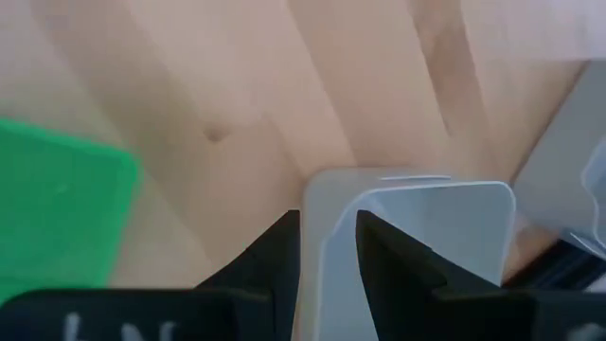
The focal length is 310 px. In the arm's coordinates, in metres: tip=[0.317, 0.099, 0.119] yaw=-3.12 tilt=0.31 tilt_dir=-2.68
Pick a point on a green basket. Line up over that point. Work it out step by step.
Green basket: at (68, 176)
Where the gripper would land: (269, 156)
Error right in the picture ≈ -0.129 m
Error up in the picture ≈ -0.004 m
Picture right, in the arm's axes = (cos(yaw), sin(yaw)) = (cos(-3.12), sin(-3.12)) = (-1.000, -0.022)
Picture up, in the arm's axes = (-sin(yaw), cos(yaw)) = (0.022, -1.000)
Move = error right × picture right + error up × picture up = -0.129 × (-1.000, -0.022) + (-0.004) × (0.022, -1.000) = (0.129, 0.007) m
Target = tip + move = (0.317, 0.099) + (0.129, 0.007) = (0.446, 0.106) m
Distance to move = √(0.129² + 0.007²) = 0.129 m
Lined up before moving (within 0.02 m)? 0.129 ≥ 0.02, so no
